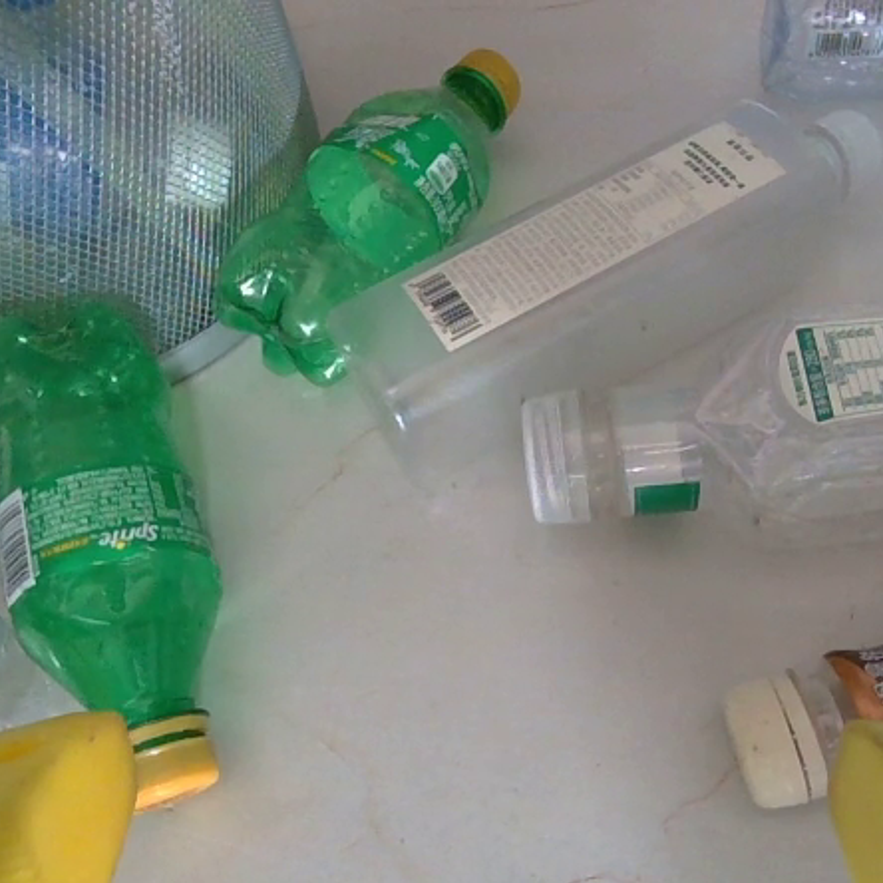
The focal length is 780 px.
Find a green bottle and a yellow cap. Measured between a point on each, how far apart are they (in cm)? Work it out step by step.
Green bottle: pixel (112, 577), depth ≈ 21.9 cm
Yellow cap: pixel (174, 754), depth ≈ 21.5 cm
Offset in the image plane ≈ 5.2 cm
Depth offset = 21.9 − 21.5 = 0.4 cm
Total distance = √(offset in the image plane² + depth offset²) = √(5.2² + 0.4²) = 5.2 cm
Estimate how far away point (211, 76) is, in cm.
25.1
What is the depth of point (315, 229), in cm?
27.0
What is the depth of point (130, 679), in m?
0.218
